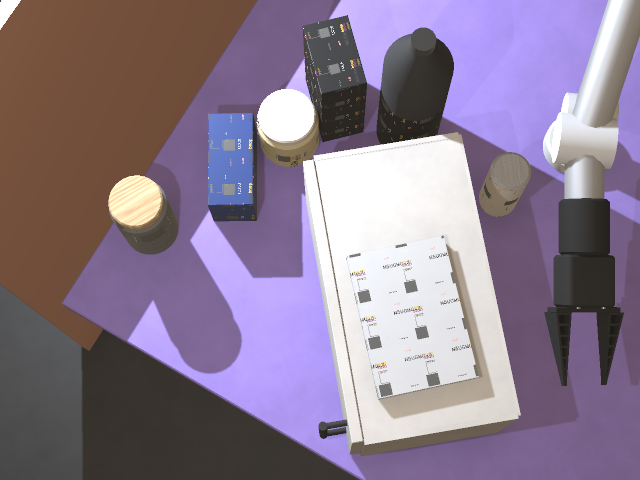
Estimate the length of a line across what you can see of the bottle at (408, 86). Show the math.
Physical span ~ 8.5 cm
Opposite edges: (381, 83), (448, 91)
Span in the image = sqrt((448 - 381)**2 + (91 - 83)**2) = 67 px
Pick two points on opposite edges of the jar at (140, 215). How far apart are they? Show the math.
Physical span ~ 7.4 cm
Opposite edges: (117, 227), (168, 202)
Span in the image = sqrt((168 - 117)**2 + (227 - 202)**2) = 57 px
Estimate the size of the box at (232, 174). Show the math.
Physical span ~ 14.8 cm
Opposite edges: (232, 113), (232, 220)
Span in the image = 220 - 113 = 107 px
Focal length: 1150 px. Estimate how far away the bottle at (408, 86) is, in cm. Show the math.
Distance from the camera = focal length * physical span / span in the image = 1150 * 8.5 / 67 = 145.9 cm
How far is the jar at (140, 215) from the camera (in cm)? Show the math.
Distance from the camera = focal length * physical span / span in the image = 1150 * 7.4 / 57 = 149.3 cm
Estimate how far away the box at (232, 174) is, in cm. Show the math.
Distance from the camera = focal length * physical span / span in the image = 1150 * 14.8 / 107 = 159.1 cm
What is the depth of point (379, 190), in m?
1.425
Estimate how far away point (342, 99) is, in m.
1.504
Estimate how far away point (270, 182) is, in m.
1.632
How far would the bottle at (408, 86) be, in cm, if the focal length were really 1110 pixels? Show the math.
Distance from the camera = focal length * physical span / span in the image = 1110 * 8.5 / 67 = 140.8 cm
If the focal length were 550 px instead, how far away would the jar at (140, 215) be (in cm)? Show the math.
Distance from the camera = focal length * physical span / span in the image = 550 * 7.4 / 57 = 71.4 cm
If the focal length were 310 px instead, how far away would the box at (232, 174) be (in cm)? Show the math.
Distance from the camera = focal length * physical span / span in the image = 310 * 14.8 / 107 = 42.9 cm
